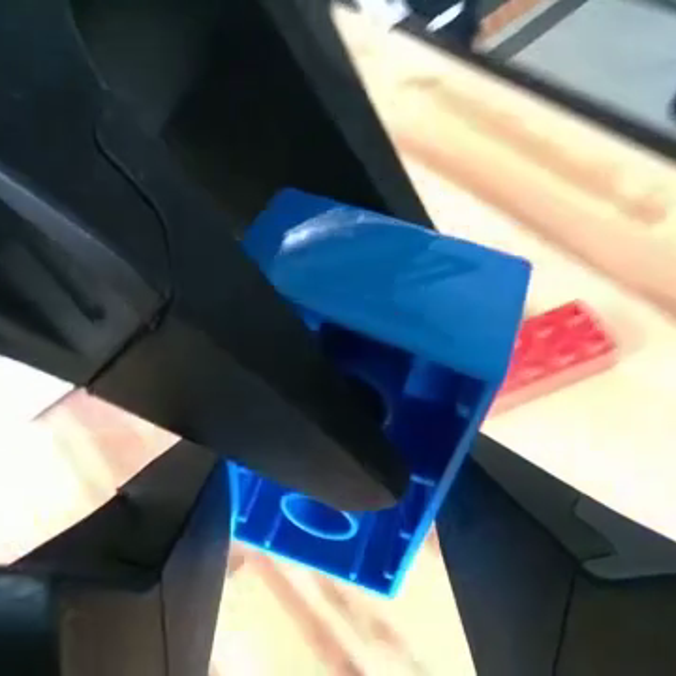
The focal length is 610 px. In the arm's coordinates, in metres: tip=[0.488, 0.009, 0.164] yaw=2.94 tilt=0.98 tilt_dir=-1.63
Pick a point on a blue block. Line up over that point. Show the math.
Blue block: at (406, 293)
Spot straight below the gripper: (334, 449)
Gap right in the image ≈ 0.015 m
Gap up in the image ≈ -0.001 m
Image right, in the arm's axes = (cos(yaw), sin(yaw)) = (cos(2.94), sin(2.94)) = (-0.980, 0.200)
Image up, in the arm's axes = (-sin(yaw), cos(yaw)) = (-0.200, -0.980)
Move = gap right × image right + gap up × image up = 0.015 × (-0.980, 0.200) + (-0.001) × (-0.200, -0.980) = (-0.014, 0.004) m
Goal = tip + move = (0.488, 0.009) + (-0.014, 0.004) = (0.474, 0.013) m
Distance to move = √((-0.014)² + 0.004²) = 0.015 m
Lined up already (within 0.02 m)? 0.015 < 0.02, so yes
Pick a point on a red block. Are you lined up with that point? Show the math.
Red block: at (564, 353)
Spot straight below the gripper: (334, 449)
Gap right in the image ≈ 0.092 m
Gap up in the image ≈ 0.113 m
Image right, in the arm's axes = (cos(yaw), sin(yaw)) = (cos(2.94), sin(2.94)) = (-0.980, 0.200)
Image up, in the arm's axes = (-sin(yaw), cos(yaw)) = (-0.200, -0.980)
Move = gap right × image right + gap up × image up = 0.092 × (-0.980, 0.200) + 0.113 × (-0.200, -0.980) = (-0.113, -0.092) m
Goal = tip + move = (0.488, 0.009) + (-0.113, -0.092) = (0.375, -0.083) m
Distance to move = √((-0.113)² + (-0.092)²) = 0.146 m
Lined up (within 0.02 m)? 0.146 ≥ 0.02, so no
